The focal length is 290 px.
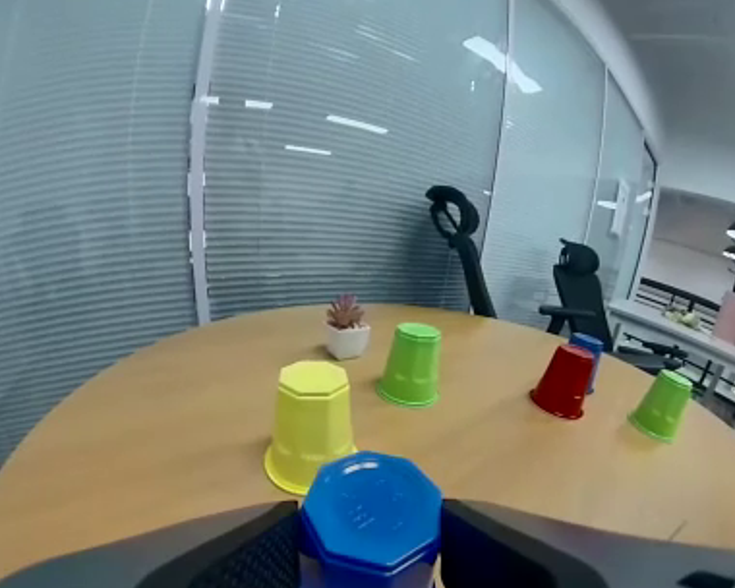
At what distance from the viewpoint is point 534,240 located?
4.812 feet

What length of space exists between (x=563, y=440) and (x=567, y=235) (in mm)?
1818

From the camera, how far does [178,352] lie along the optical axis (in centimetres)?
37.4

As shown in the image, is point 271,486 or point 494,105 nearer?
point 271,486

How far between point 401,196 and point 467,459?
0.93 m

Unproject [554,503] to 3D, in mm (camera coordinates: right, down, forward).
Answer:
(148, 155, 164)

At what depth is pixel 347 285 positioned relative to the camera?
0.99 meters

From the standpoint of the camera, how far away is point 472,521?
6.3 cm

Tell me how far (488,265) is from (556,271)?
329mm

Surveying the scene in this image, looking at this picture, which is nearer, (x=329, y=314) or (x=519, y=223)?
(x=329, y=314)

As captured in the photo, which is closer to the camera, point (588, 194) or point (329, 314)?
point (329, 314)

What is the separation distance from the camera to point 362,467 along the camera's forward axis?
0.297 feet

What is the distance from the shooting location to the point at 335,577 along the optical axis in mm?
58

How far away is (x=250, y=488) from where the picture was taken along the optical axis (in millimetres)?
169

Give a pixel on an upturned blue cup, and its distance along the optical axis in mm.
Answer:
(368, 550), 62 mm

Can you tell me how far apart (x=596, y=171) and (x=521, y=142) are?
96.3cm

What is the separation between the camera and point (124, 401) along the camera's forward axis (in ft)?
0.82

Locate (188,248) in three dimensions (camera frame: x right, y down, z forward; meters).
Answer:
(-0.469, -0.137, 0.722)
